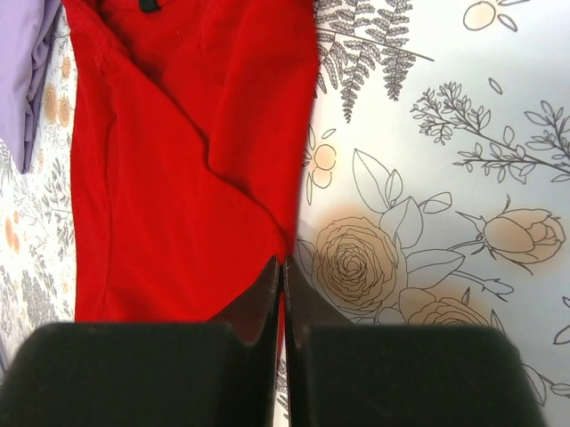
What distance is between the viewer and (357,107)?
0.129 meters

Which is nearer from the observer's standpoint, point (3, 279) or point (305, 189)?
point (305, 189)

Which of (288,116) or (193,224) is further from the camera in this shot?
(193,224)

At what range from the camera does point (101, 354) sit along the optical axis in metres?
0.032

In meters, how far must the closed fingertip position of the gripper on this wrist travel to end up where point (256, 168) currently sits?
0.044

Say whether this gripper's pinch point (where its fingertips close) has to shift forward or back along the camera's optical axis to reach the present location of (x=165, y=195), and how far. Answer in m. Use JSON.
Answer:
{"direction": "forward", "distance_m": 0.052}

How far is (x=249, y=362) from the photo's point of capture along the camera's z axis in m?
0.047

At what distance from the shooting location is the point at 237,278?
168 mm

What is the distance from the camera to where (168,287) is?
20.4 cm

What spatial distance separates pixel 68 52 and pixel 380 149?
12.29 inches

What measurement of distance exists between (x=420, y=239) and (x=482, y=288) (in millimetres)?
24

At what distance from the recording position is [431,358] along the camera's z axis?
32 mm

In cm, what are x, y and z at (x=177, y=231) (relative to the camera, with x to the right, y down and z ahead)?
(-6.0, 0.8, 19.6)

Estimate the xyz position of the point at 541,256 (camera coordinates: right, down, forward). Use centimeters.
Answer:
(7.2, 1.1, 9.7)

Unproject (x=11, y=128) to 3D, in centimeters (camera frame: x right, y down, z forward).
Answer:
(-29.9, -9.7, 37.7)

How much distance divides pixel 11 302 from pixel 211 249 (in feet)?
1.753

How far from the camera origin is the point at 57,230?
1.184ft

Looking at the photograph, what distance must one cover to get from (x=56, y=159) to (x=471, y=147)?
37.4 centimetres

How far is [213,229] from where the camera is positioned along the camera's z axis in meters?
0.171

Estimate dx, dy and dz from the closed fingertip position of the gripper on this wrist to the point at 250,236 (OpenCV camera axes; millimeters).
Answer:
(-15, -10, 13)

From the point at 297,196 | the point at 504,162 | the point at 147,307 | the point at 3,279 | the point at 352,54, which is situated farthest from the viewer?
the point at 3,279

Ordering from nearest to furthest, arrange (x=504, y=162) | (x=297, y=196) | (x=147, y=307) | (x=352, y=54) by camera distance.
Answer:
(x=504, y=162) < (x=352, y=54) < (x=297, y=196) < (x=147, y=307)

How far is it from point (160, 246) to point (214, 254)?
50mm

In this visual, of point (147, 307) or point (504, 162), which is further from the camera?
point (147, 307)

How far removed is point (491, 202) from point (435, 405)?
9.1 centimetres

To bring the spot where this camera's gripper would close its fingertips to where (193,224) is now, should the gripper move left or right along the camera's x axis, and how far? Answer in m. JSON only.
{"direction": "left", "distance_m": 0.046}

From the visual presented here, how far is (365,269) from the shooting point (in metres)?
0.133
